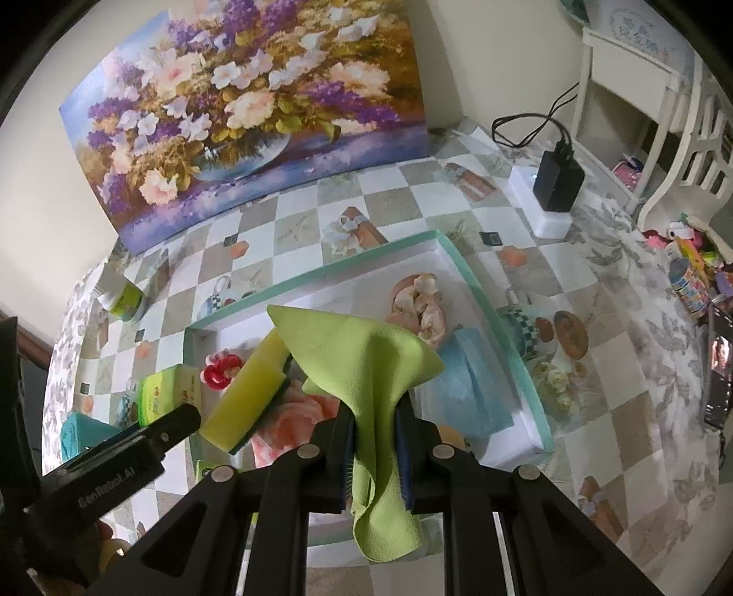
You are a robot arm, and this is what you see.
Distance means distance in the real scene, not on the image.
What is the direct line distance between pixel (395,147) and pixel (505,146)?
It's about 0.195 meters.

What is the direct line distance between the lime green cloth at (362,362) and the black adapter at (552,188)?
It's about 0.286 meters.

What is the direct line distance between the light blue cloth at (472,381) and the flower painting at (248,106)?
It's about 0.435 meters.

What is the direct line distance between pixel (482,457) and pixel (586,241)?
It's about 0.295 meters.

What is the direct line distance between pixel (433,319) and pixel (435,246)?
It's about 0.102 meters.

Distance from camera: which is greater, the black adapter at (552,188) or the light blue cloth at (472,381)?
The more distant is the black adapter.

